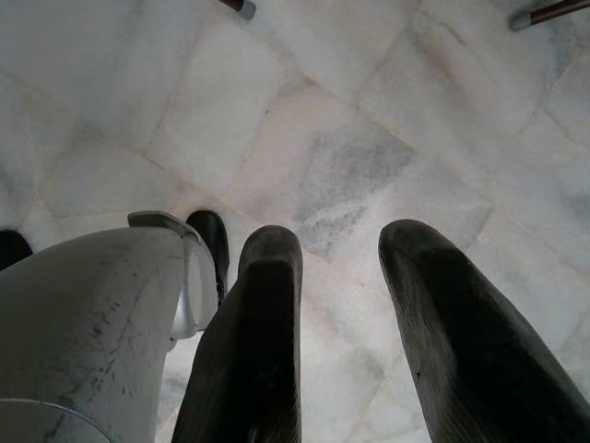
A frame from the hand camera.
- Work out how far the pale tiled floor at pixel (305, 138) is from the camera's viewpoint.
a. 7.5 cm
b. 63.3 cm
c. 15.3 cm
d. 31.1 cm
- b
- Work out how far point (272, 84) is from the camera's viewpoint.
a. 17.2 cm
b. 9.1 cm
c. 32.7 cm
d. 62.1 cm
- d
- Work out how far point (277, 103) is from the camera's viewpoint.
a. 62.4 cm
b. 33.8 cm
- a
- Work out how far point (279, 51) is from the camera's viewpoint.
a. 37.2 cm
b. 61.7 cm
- b
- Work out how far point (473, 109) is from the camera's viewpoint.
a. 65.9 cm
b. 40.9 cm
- a
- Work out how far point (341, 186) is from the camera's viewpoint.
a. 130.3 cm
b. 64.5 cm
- b
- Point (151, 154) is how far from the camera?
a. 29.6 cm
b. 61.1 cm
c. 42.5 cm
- b
